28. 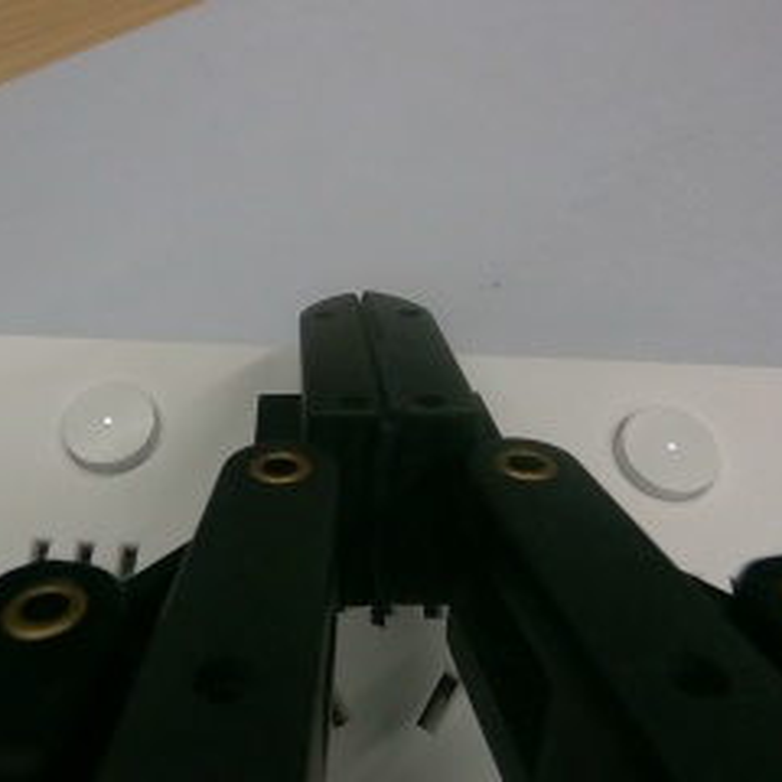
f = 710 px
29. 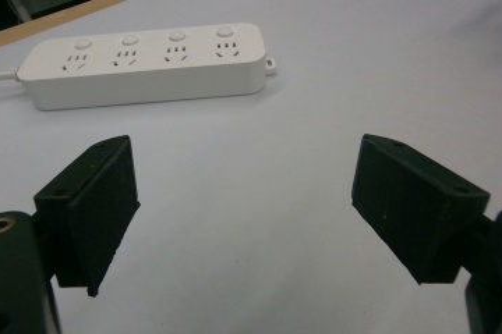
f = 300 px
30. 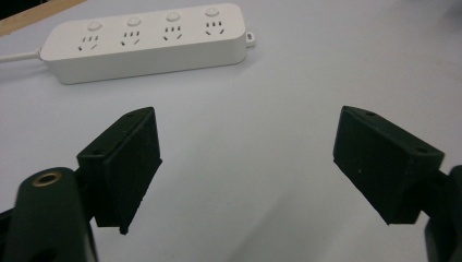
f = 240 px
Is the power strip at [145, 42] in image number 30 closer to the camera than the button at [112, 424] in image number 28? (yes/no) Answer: no
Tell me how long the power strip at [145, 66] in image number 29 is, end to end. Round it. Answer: 20 centimetres
